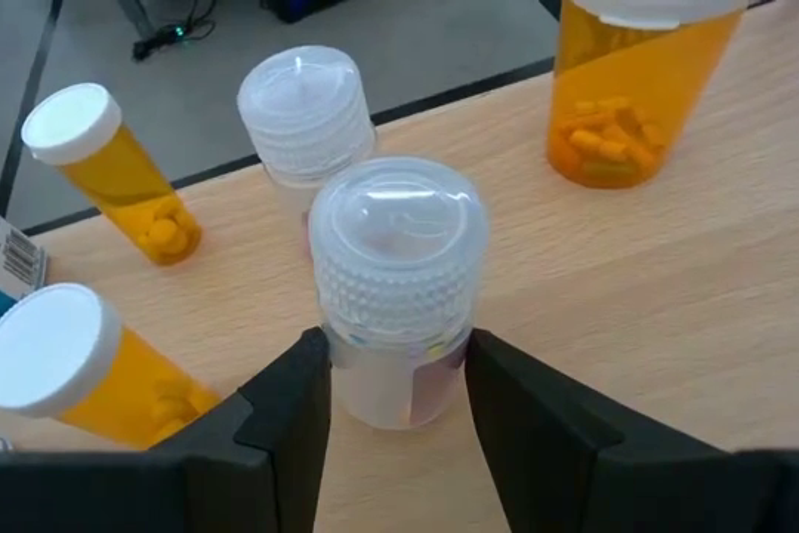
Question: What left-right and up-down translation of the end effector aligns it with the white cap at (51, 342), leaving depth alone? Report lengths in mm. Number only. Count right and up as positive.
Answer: -66, 13

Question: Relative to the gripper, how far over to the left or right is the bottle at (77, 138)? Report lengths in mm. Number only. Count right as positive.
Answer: -82

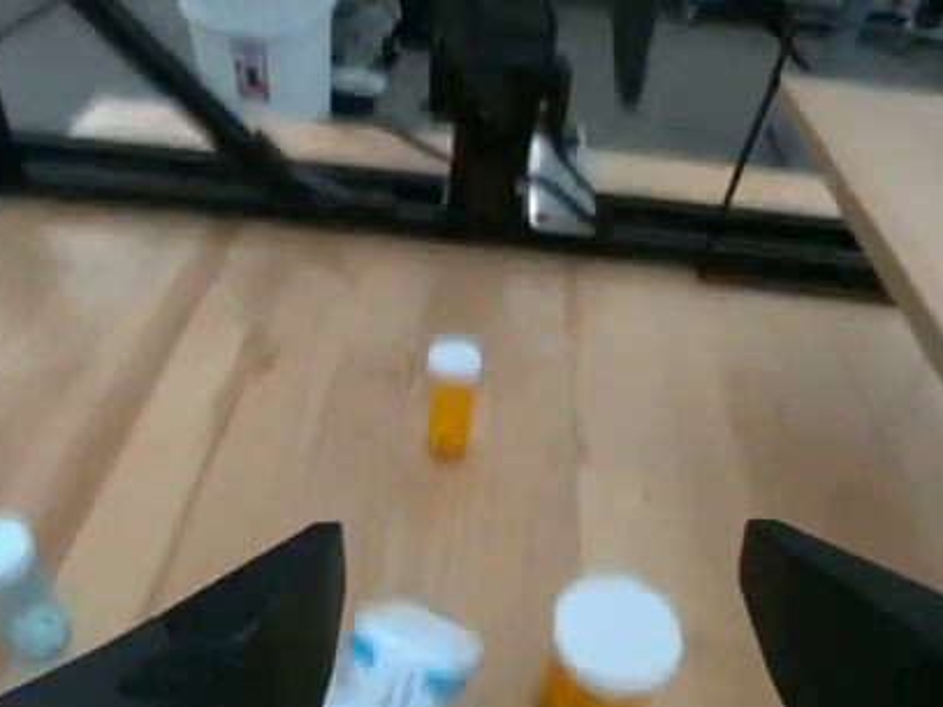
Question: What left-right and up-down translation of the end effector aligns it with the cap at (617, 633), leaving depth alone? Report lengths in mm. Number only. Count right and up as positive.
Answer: 40, -102

